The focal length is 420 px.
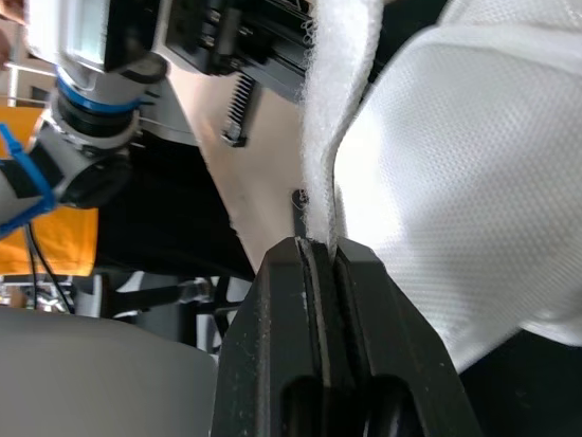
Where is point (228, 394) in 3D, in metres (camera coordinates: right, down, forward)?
(-0.009, 0.024, 0.056)

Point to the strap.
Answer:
(340, 79)

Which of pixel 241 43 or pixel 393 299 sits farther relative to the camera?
pixel 241 43

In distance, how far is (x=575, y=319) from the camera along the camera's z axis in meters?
0.116

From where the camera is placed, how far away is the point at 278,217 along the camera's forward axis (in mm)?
282

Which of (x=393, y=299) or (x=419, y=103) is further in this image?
(x=419, y=103)

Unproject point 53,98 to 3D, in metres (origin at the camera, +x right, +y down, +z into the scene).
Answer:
(-0.168, -0.084, 0.282)

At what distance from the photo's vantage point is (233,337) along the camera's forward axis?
6.3cm

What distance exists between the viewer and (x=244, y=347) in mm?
61

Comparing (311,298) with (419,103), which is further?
(419,103)

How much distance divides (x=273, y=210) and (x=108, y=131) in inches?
5.17

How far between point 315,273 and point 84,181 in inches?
11.22

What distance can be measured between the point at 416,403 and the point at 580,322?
8.9 cm

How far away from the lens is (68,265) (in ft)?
2.385

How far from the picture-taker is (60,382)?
225mm

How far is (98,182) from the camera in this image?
31.5 centimetres

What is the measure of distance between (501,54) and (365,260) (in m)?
0.085

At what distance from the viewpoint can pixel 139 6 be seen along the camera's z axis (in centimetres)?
15.9
